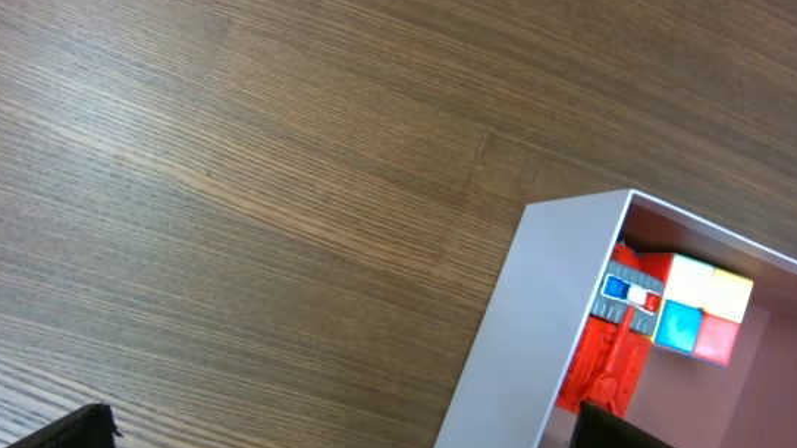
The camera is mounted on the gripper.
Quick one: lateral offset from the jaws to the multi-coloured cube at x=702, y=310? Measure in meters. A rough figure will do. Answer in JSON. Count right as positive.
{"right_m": 0.19}
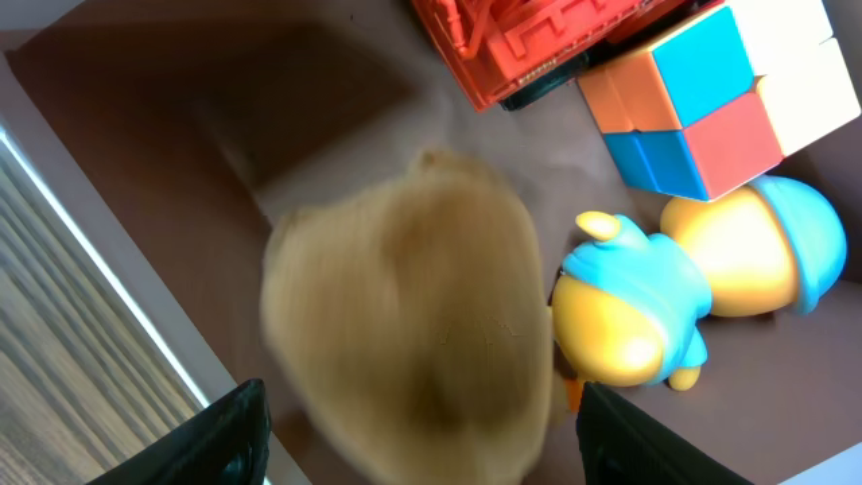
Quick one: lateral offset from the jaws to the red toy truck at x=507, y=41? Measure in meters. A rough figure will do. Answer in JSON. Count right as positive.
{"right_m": 0.02}
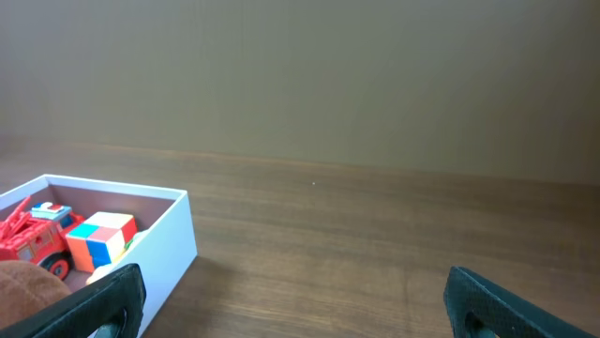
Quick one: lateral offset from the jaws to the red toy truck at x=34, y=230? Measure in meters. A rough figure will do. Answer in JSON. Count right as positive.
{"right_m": -0.27}
